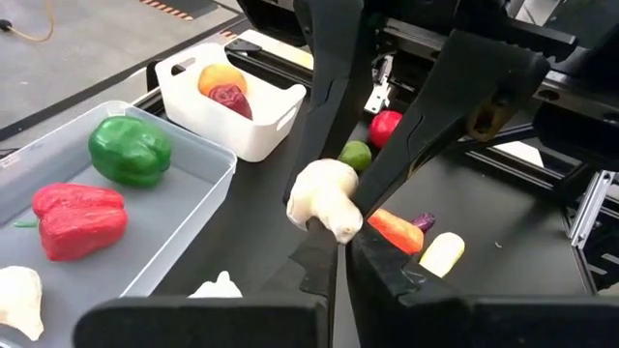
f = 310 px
If the gripper needs to reach the green pepper near (130, 146), does it go right or left from the camera's viewpoint? left
Suppose the image is rotated so its left edge becomes the top edge. Would the green pepper near (130, 146) be above or below the garlic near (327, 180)? above
Assuming the lens faces south, is the red pepper near (80, 212) west or east of the garlic? east
To make 'the green pepper near (130, 146) is ___ the camera than the garlic' false, which would you put in the blank, farther from or closer to? closer to
If you moved straight from the lens to each object at the same pace, which trip, to the garlic or the red pepper near (80, 212), would be slower? the red pepper
